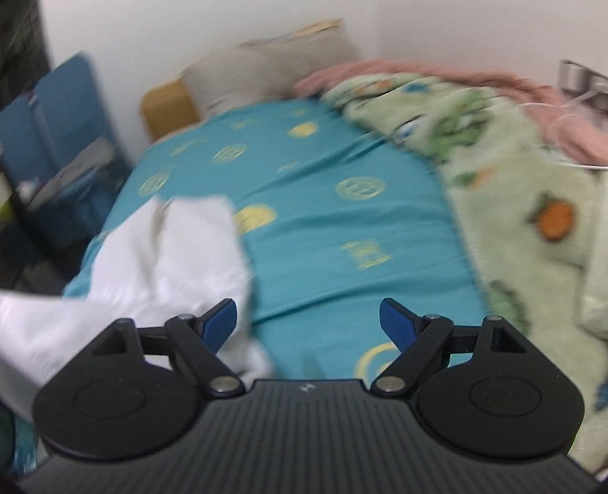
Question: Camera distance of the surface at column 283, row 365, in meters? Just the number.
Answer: 0.248

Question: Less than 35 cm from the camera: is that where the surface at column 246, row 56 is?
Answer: no

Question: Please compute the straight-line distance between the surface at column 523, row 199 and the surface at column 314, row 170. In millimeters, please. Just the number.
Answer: 368

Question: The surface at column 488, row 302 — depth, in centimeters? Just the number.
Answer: 26.2

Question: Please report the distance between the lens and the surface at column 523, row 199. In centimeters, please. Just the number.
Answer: 25.7

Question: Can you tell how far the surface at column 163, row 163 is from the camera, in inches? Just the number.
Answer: 27.2

